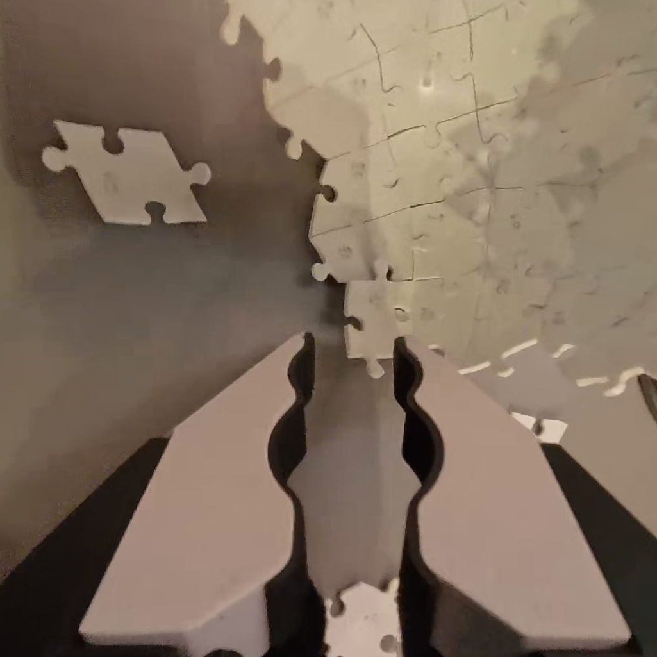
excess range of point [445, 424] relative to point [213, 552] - 2.5cm
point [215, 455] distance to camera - 8.9cm
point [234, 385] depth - 10.9cm
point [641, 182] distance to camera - 14.9cm
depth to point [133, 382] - 14.6cm
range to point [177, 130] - 16.4cm
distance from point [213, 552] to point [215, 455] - 2.1cm
